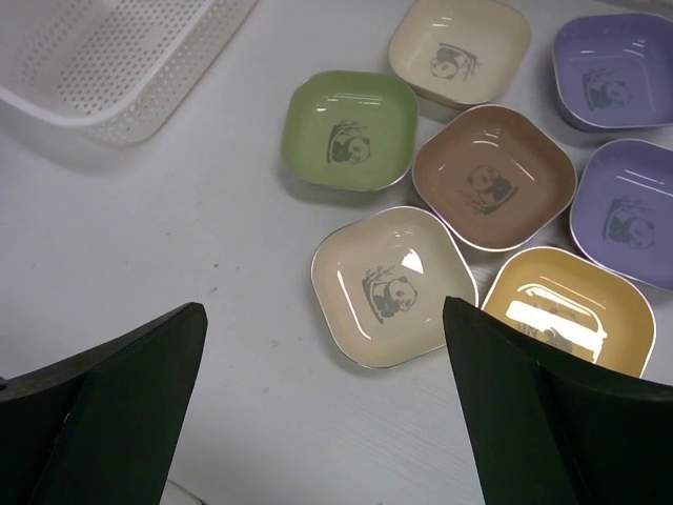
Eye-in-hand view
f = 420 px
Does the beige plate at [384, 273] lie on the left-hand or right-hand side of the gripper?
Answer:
Right.
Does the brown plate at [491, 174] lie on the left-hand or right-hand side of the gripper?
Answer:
Right.
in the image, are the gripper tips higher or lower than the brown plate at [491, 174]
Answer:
Lower.
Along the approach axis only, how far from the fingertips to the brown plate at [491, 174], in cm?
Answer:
Approx. 27.4cm.
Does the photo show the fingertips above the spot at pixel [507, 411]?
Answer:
Yes.
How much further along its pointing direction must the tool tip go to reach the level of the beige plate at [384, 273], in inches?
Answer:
Approx. 7.2in.
